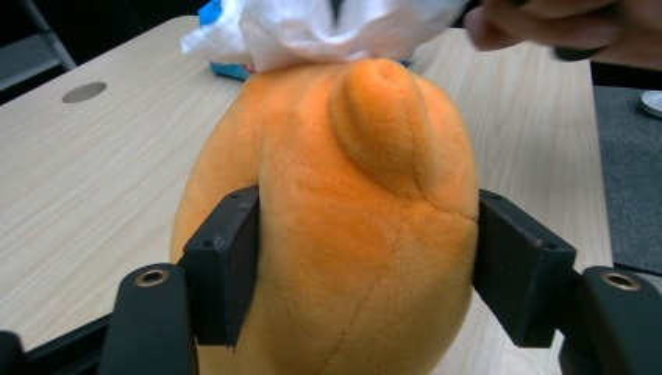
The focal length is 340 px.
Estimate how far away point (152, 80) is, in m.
0.401
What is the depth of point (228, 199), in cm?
8.6
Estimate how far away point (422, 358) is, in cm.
8.1
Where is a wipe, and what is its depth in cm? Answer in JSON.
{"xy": [272, 35], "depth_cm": 10.4}
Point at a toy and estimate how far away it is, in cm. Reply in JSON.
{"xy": [339, 133], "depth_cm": 7.9}
